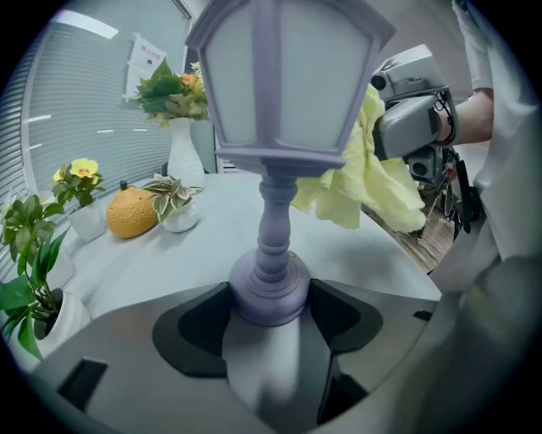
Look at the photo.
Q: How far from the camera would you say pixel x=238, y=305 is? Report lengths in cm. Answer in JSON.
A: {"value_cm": 9.8}
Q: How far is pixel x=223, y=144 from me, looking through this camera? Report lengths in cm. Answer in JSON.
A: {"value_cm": 6.1}
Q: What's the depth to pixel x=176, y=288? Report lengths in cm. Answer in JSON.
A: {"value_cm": 9.9}
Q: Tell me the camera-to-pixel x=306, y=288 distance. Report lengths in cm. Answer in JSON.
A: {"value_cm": 10.1}
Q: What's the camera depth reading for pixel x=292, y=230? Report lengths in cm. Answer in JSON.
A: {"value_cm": 19.7}
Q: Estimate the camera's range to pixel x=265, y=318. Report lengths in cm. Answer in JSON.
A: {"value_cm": 7.5}
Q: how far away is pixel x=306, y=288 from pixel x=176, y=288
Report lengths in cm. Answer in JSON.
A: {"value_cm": 12.3}
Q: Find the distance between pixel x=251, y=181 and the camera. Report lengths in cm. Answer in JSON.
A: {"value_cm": 44.8}
